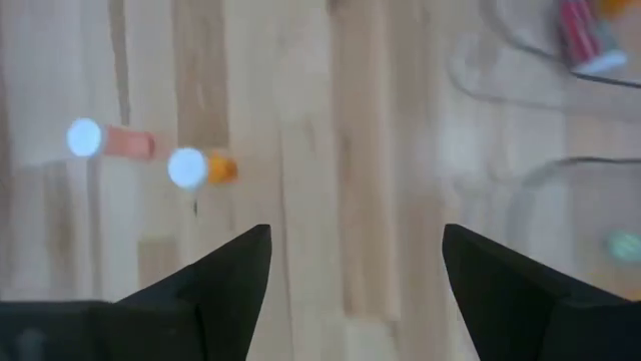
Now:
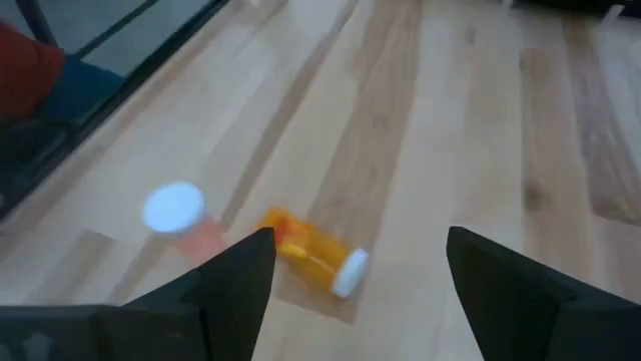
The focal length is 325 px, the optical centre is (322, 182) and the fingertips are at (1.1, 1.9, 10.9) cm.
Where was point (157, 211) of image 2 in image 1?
[77, 142]
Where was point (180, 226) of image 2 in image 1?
[94, 149]
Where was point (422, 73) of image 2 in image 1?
out of view
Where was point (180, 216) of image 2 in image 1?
[91, 143]
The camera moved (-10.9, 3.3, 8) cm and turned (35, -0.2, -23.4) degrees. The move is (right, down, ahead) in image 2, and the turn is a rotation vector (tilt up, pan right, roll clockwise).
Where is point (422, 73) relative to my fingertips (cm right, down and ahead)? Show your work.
In image 1: out of view, so can't triangulate
Depth ≈ 29.8 cm
Right of the camera = (x - centre x) × depth / focal length = (422 - 322) × 29.8 / 325 = 9.2 cm
Down from the camera = (y - centre y) × depth / focal length = (73 - 182) × 29.8 / 325 = -10.0 cm
Offset = (right, down, depth) - fingertips = (9.2, -10.0, 29.8) - (1.1, 1.9, 10.9) = (8.1, -11.9, 18.9) cm
Between the fingers? no
